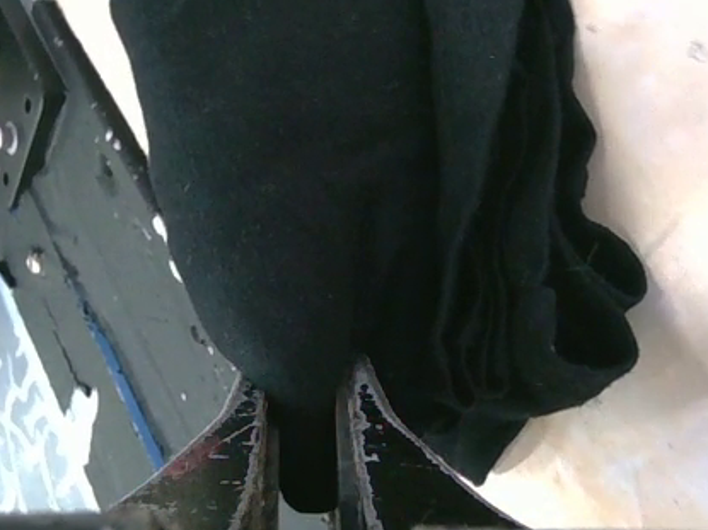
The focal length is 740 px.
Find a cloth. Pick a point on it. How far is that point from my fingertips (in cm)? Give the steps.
Where the fingertips would meet: at (318, 369), depth ≈ 14.9 cm
Cloth: at (371, 130), depth ≈ 14.0 cm
Ahead = object depth - fingertip depth = 14.0 - 14.9 = -0.9 cm
Right of the fingertips ≈ 1.0 cm
Down from the fingertips ≈ -4.7 cm
Straight-line distance = sqrt(ahead^2 + right^2 + down^2) = sqrt((-0.9)^2 + 1.0^2 + (-4.7)^2) = 4.9 cm
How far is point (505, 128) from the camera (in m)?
0.139
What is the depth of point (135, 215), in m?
0.259
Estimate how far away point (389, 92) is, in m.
0.143
